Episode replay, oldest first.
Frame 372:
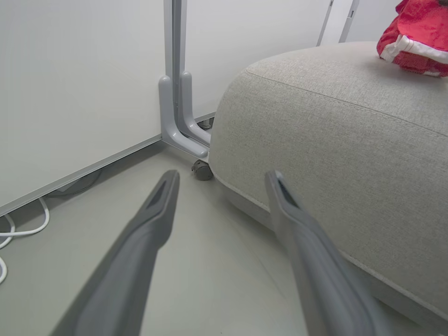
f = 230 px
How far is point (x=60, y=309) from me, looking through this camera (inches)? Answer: 14.5 inches
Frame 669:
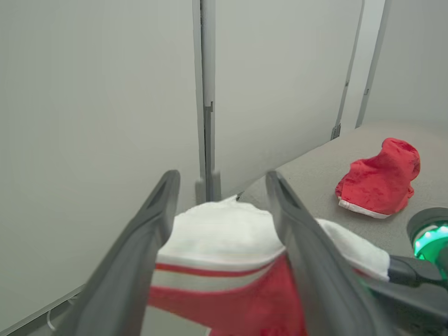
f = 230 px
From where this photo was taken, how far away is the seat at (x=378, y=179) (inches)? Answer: 17.0 inches
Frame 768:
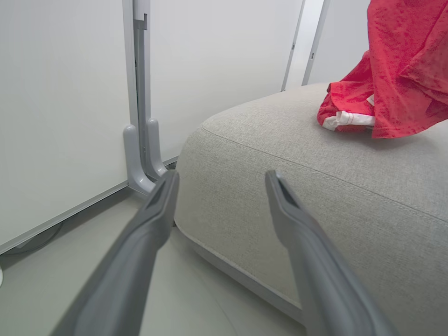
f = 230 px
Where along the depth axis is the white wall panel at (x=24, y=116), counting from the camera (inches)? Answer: 15.4 inches
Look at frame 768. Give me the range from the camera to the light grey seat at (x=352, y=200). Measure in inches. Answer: 10.7 inches
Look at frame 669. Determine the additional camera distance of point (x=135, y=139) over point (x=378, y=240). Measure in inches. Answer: 8.1 inches
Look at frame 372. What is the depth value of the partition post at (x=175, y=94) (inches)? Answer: 25.7 inches
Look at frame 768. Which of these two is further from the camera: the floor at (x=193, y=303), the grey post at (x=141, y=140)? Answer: the grey post
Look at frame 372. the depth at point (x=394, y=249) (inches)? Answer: 11.6 inches
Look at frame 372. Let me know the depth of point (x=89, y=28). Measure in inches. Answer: 15.5 inches
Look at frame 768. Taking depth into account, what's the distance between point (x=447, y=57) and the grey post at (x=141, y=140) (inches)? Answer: 26.3 inches
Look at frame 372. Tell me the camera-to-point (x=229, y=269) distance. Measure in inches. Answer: 17.8 inches
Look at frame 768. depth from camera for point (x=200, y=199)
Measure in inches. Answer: 15.7 inches
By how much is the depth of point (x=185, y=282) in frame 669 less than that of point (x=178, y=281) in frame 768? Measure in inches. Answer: 15.5 inches
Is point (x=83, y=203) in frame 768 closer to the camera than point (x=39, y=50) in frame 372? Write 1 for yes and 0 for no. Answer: 0
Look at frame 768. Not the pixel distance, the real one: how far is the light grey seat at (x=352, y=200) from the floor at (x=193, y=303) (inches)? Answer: 14.9 inches
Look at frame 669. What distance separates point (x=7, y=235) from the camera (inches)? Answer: 18.4 inches
